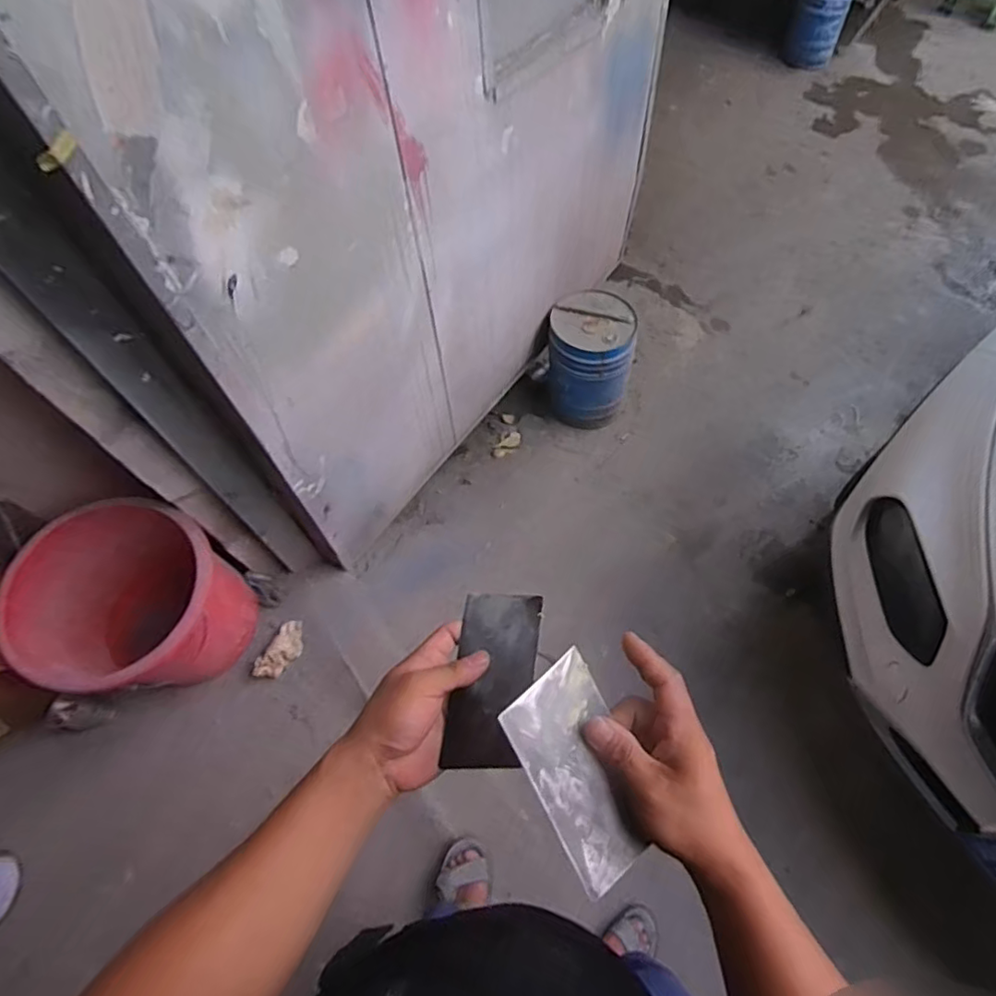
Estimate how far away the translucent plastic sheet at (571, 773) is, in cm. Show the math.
Opposite edges: (535, 679), (627, 871)
True span ≈ 14.1 cm
Span in the image = √((627 − 535)² + (871 − 679)²) = 213 px
Focal length ≈ 590 px
Distance from the camera = focal length × true span / span in the image = 590 × 14.1 / 213 = 39.1 cm
